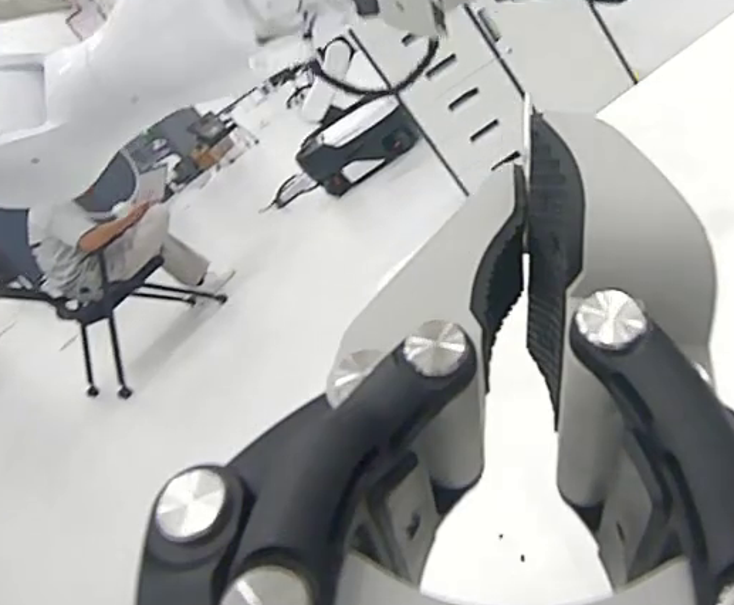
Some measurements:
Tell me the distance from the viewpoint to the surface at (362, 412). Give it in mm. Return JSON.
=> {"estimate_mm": 86}
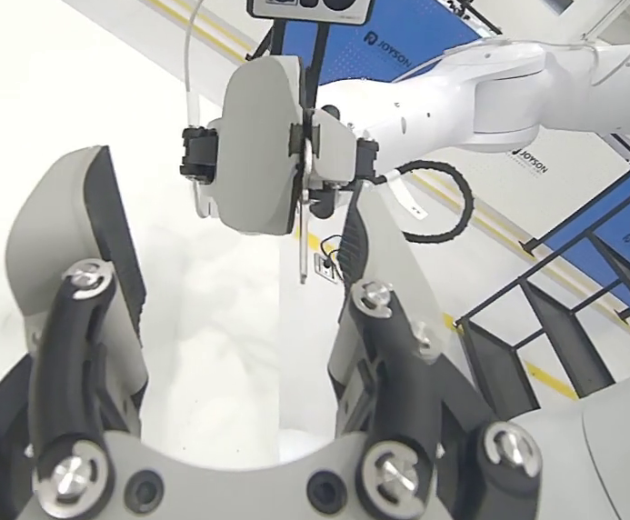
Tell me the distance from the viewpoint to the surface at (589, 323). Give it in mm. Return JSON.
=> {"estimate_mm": 3792}
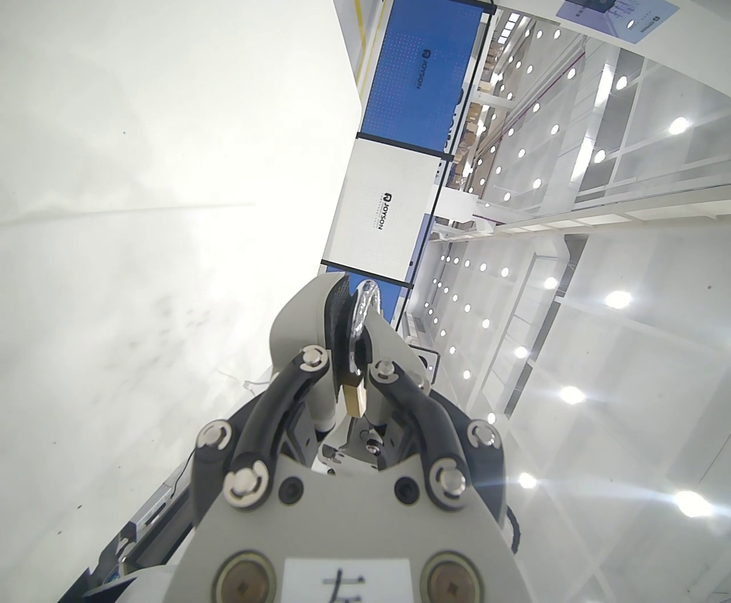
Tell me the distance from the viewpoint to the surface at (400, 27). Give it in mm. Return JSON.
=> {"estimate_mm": 2308}
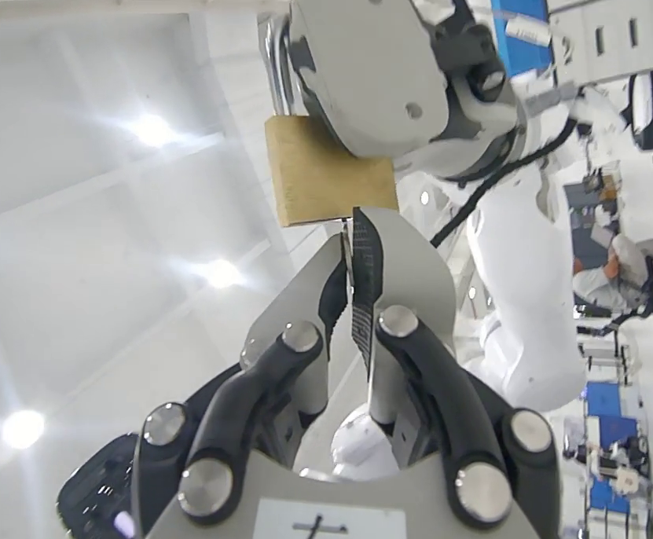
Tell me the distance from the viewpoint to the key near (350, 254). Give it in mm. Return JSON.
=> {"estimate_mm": 126}
